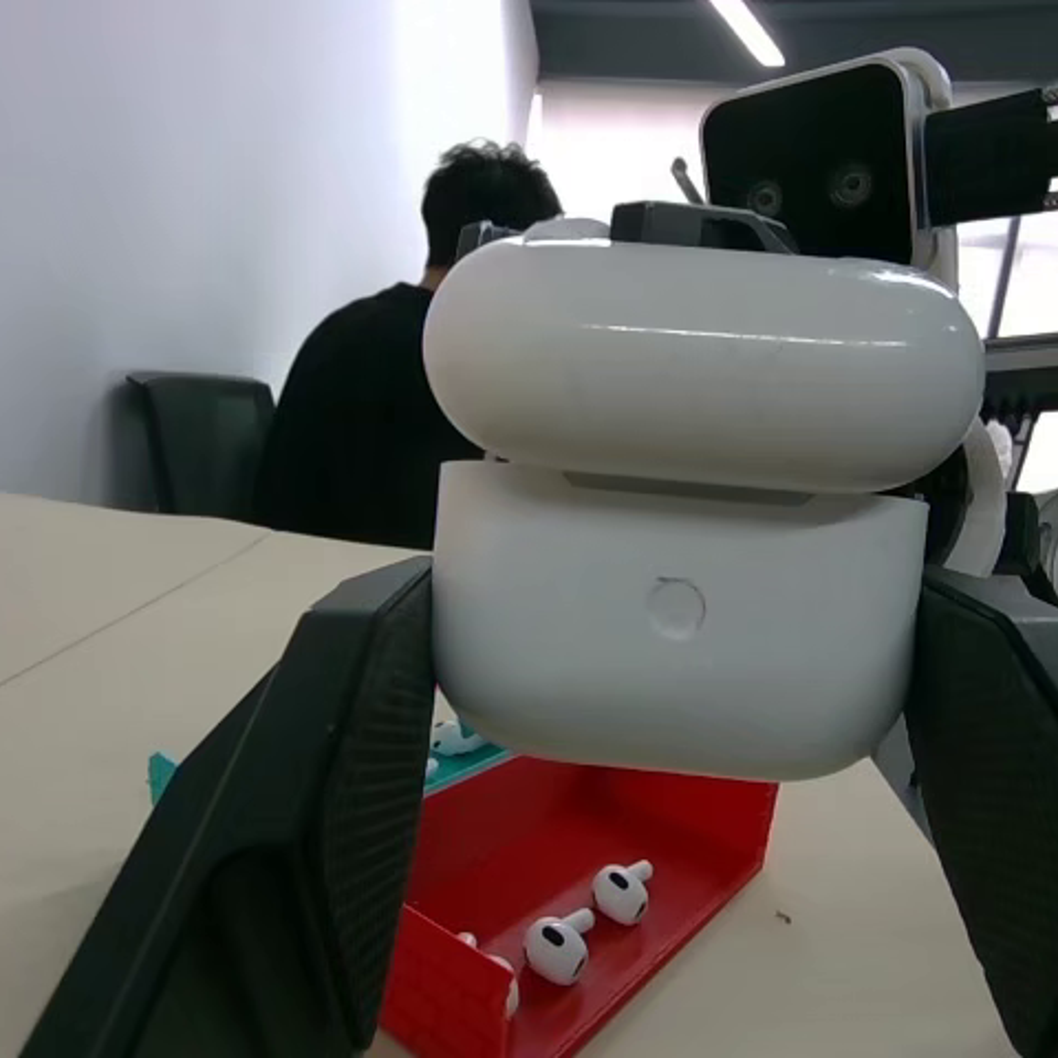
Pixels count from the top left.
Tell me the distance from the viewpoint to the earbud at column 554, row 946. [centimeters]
24 centimeters.
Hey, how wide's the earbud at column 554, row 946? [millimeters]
17 millimeters.
